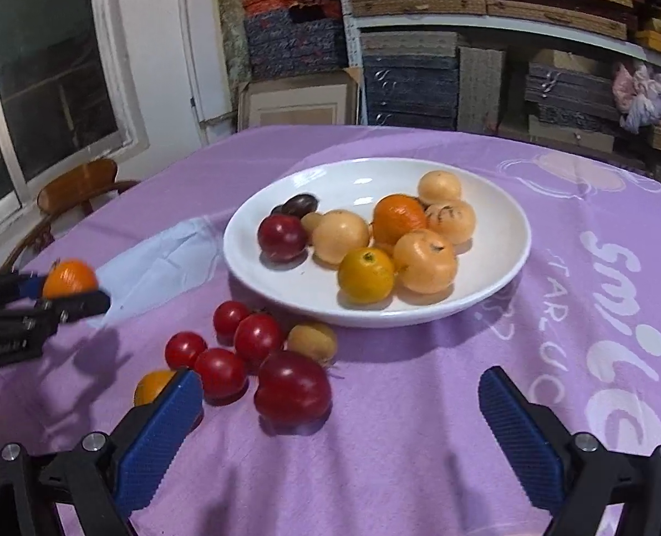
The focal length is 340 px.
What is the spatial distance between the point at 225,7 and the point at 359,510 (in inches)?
75.38

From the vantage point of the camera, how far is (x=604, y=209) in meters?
0.32

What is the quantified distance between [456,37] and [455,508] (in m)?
1.41

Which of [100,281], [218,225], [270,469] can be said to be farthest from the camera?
[218,225]

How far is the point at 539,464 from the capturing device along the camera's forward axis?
0.06 metres

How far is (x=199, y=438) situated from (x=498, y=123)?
1.41 metres

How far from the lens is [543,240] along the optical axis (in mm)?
280

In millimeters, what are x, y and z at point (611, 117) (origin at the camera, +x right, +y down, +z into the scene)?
(1013, -558, 823)

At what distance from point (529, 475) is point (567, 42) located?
1.45 metres

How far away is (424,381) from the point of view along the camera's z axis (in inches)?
7.27

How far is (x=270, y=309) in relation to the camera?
0.801 feet

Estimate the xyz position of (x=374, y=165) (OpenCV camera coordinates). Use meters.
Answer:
(0.051, -0.120, 0.381)

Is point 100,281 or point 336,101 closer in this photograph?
point 100,281

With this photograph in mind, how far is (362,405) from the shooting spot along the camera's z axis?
0.588 ft

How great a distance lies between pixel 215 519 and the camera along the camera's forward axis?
129 millimetres

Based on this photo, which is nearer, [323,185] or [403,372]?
[403,372]

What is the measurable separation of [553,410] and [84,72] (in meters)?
1.88

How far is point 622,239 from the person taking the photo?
26.8cm

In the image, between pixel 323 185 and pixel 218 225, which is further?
pixel 323 185

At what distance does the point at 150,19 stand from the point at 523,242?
163.9 cm

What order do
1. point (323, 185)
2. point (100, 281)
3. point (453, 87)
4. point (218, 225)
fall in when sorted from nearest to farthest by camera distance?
1. point (100, 281)
2. point (218, 225)
3. point (323, 185)
4. point (453, 87)

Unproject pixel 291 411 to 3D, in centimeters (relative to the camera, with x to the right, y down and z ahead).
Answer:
(-1.9, 7.0, 15.6)

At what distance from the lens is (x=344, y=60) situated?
4.308ft
